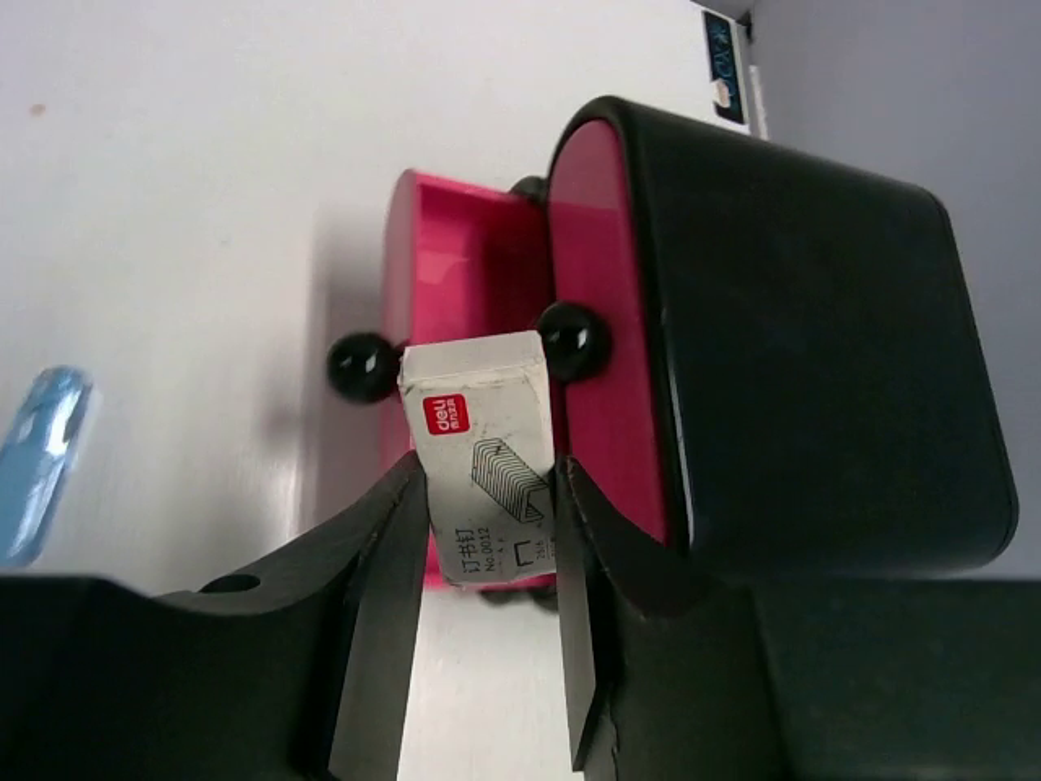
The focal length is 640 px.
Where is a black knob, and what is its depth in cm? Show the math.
Location: (363, 362)
Edges: (363, 332), (363, 402)
Span in pixels = 402 - 332 = 70 px
Actual span ≈ 2.7 cm
Distance from the camera = focal length · actual span / span in pixels = 640 · 2.7 / 70 = 24.7 cm
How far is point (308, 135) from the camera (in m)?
0.37
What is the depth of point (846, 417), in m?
0.23
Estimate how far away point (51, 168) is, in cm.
30.3
